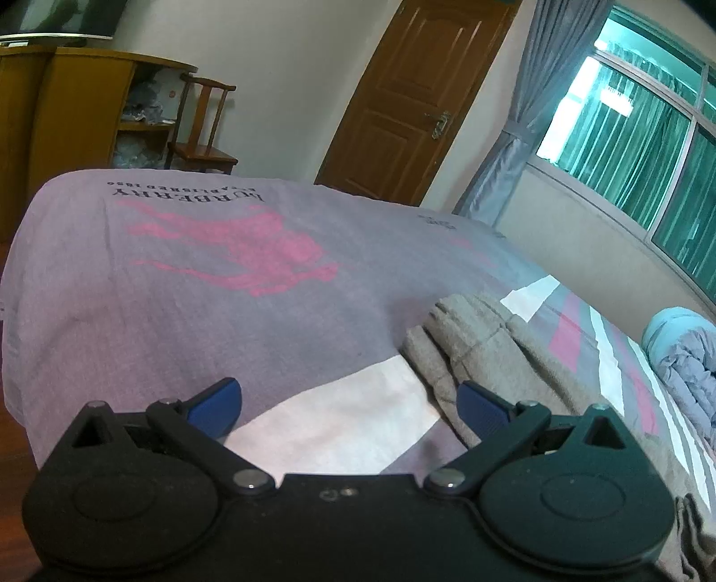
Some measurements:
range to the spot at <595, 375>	37.1 centimeters
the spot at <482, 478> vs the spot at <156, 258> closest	The spot at <482, 478>
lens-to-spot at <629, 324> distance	125.0 centimeters
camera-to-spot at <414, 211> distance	70.5 centimeters
